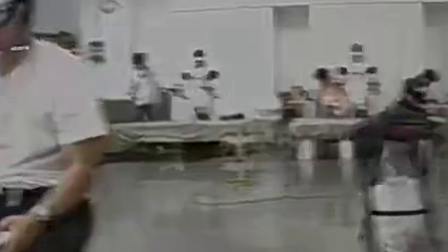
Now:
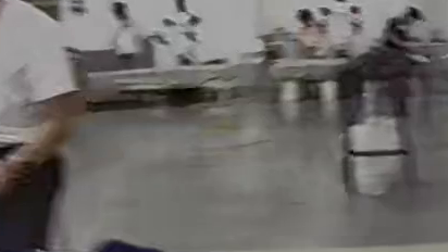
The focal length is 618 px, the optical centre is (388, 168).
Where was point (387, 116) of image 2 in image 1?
[407, 176]
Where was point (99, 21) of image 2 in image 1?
[118, 71]
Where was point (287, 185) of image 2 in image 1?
[306, 242]
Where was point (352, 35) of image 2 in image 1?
[370, 95]
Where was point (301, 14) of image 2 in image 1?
[319, 73]
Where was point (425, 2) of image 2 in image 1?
[441, 64]
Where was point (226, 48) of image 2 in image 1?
[244, 103]
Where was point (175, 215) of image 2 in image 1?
out of view
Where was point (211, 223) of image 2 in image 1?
out of view
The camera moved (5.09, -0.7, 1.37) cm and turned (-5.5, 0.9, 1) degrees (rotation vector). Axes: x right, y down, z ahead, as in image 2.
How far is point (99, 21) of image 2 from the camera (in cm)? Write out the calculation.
In image 1: (118, 71)
Lens distortion: too large to triangulate
Estimated depth ~ 751.4 cm
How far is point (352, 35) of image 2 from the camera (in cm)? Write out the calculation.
In image 1: (370, 95)
Lens distortion: small
Corrected for the turn = (370, 95) rotated by (5.5, -0.9, -1) degrees = (358, 34)
Shift in x = 358 - 352 = 6 px, too small to triangulate
Estimated depth ~ 766.7 cm
